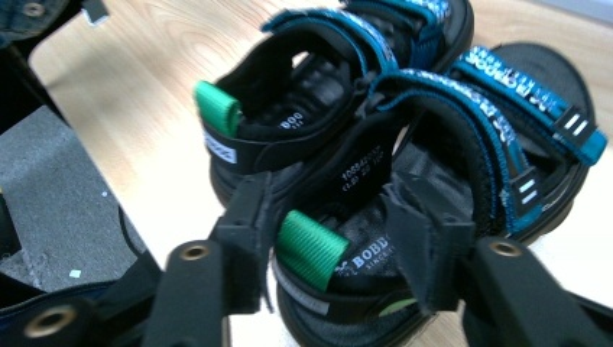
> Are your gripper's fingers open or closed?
Open
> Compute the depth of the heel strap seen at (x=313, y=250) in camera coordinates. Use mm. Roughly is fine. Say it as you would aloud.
One hundred one millimetres
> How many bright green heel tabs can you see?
Two
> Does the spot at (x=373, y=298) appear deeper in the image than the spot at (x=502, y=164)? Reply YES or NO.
YES
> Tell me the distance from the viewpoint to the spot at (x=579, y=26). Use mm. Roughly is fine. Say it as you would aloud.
Two hundred two millimetres
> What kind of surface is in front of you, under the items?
A light wood-look tabletop
